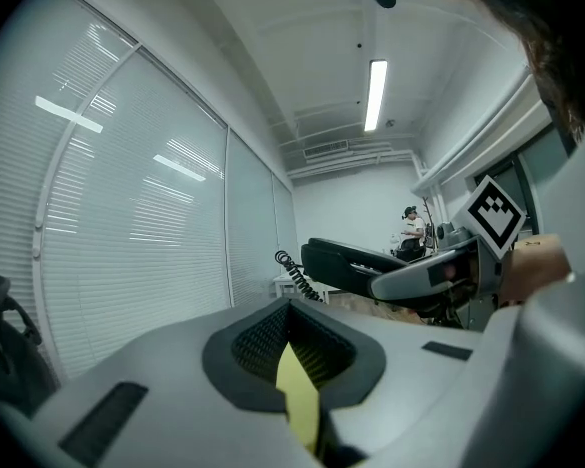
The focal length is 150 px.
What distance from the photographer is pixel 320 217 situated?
3.135m

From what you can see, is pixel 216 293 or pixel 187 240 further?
pixel 216 293

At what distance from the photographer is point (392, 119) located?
1.832 metres

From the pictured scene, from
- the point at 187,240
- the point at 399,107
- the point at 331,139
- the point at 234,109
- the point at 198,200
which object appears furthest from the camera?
the point at 331,139

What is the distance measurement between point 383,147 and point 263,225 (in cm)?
284.5

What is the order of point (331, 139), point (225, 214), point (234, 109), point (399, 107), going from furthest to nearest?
point (331, 139) → point (399, 107) → point (234, 109) → point (225, 214)

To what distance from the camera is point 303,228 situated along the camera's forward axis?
3.179 m

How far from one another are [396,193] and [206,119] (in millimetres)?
3467

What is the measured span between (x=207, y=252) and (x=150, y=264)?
0.393 meters

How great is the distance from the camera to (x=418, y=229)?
196.2 cm

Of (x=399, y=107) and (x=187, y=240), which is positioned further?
(x=399, y=107)

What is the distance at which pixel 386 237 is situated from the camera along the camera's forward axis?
2.780 meters

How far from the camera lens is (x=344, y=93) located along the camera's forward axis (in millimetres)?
1756

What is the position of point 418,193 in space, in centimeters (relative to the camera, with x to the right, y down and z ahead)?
(272.2, -84.9, 265.2)

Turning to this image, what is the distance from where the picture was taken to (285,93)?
5.647 ft

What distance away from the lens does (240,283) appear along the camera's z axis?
3.944ft

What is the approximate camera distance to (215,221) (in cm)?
102.0

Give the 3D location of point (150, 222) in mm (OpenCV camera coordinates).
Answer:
(-674, -49, 556)

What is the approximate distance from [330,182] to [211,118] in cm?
268.8

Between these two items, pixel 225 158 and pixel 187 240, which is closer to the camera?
pixel 187 240

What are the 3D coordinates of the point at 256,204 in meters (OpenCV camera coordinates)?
(-0.403, -0.330, 1.640)

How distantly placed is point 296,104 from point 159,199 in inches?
96.02

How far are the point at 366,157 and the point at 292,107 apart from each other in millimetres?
1664
